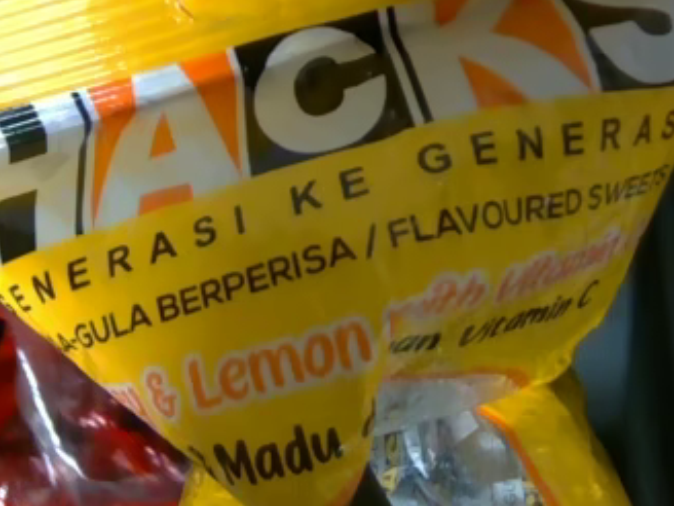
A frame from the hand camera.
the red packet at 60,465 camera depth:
0.169 m
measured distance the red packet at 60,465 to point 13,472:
0.013 m
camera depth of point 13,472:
0.170 m
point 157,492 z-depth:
0.171 m
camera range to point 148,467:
0.169 m
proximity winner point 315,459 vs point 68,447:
point 315,459
